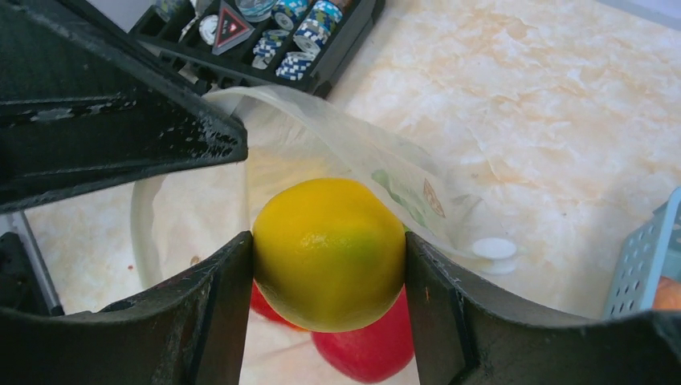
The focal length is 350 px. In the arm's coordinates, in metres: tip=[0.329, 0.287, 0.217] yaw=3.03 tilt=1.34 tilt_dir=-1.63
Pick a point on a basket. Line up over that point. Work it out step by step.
Basket: at (649, 261)
Going straight down, the gripper lands at: (331, 242)
Error right in the image: about 0.187 m
Error up in the image: about 0.015 m, ignoring height (the point only appears below the landing spot because of the viewpoint)
Image right, in the arm's axes = (cos(yaw), sin(yaw)) = (cos(3.03), sin(3.03)) = (-0.994, 0.111)
Image up, in the arm's axes = (-sin(yaw), cos(yaw)) = (-0.111, -0.994)
Move = error right * image right + error up * image up = 0.187 * (-0.994, 0.111) + 0.015 * (-0.111, -0.994) = (-0.188, 0.006) m
Goal = tip + move = (0.329, 0.287) + (-0.188, 0.006) = (0.141, 0.293) m
Distance to move = sqrt((-0.188)^2 + 0.006^2) = 0.188 m
Lined up before the move (within 0.02 m)? 0.188 >= 0.02, so no
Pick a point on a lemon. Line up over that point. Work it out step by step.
Lemon: at (329, 246)
Going straight down, the gripper lands at: (331, 242)
Error right in the image: about 0.006 m
Error up in the image: about -0.011 m
Image right, in the arm's axes = (cos(yaw), sin(yaw)) = (cos(3.03), sin(3.03)) = (-0.994, 0.111)
Image up, in the arm's axes = (-sin(yaw), cos(yaw)) = (-0.111, -0.994)
Move = error right * image right + error up * image up = 0.006 * (-0.994, 0.111) + (-0.011) * (-0.111, -0.994) = (-0.005, 0.012) m
Goal = tip + move = (0.329, 0.287) + (-0.005, 0.012) = (0.324, 0.299) m
Distance to move = sqrt((-0.005)^2 + 0.012^2) = 0.013 m
Lined up before the move (within 0.02 m)? 0.013 < 0.02, so yes
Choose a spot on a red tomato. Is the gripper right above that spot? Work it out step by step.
Red tomato: at (369, 352)
Going straight down, the gripper lands at: (331, 242)
Error right in the image: about 0.000 m
Error up in the image: about -0.039 m
Image right, in the arm's axes = (cos(yaw), sin(yaw)) = (cos(3.03), sin(3.03)) = (-0.994, 0.111)
Image up, in the arm's axes = (-sin(yaw), cos(yaw)) = (-0.111, -0.994)
Move = error right * image right + error up * image up = 0.000 * (-0.994, 0.111) + (-0.039) * (-0.111, -0.994) = (0.004, 0.039) m
Goal = tip + move = (0.329, 0.287) + (0.004, 0.039) = (0.333, 0.326) m
Distance to move = sqrt(0.004^2 + 0.039^2) = 0.039 m
Lined up (within 0.02 m)? 0.039 >= 0.02, so no
